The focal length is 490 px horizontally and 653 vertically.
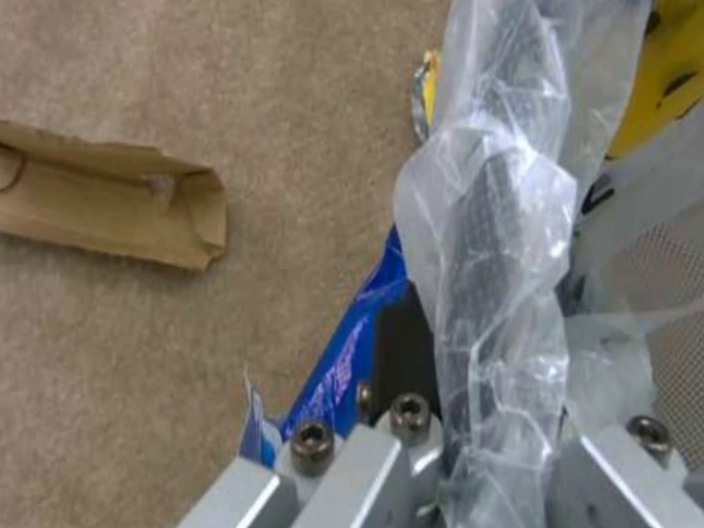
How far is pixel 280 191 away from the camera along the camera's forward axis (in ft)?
1.463

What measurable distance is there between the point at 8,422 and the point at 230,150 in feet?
0.757

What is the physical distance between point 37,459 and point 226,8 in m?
0.341

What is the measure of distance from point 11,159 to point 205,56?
0.173 m

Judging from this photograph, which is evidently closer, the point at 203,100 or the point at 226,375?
the point at 226,375

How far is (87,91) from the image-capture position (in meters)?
0.464

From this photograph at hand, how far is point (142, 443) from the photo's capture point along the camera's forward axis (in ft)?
1.220

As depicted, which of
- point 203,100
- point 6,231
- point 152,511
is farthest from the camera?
point 203,100

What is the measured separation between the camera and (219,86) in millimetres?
475

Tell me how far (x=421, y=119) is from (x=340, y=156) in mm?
80

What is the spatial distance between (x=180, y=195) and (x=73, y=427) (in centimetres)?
15.6

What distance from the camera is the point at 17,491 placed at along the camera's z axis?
357 mm

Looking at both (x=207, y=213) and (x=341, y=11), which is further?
(x=341, y=11)

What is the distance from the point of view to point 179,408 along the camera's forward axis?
0.382 metres

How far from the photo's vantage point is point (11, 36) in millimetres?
477

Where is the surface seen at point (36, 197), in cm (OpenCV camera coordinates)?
(-25.5, -4.0, 42.3)

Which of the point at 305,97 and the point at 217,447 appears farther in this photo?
the point at 305,97

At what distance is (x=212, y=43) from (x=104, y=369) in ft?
0.814

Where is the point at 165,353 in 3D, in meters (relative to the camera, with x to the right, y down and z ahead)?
(-0.145, 0.053, 0.394)

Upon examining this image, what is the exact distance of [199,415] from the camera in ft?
1.251

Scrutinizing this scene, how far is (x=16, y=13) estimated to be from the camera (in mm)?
485

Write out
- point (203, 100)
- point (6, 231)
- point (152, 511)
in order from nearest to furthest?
point (152, 511) < point (6, 231) < point (203, 100)

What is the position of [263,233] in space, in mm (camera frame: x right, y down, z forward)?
(-75, -19, 432)
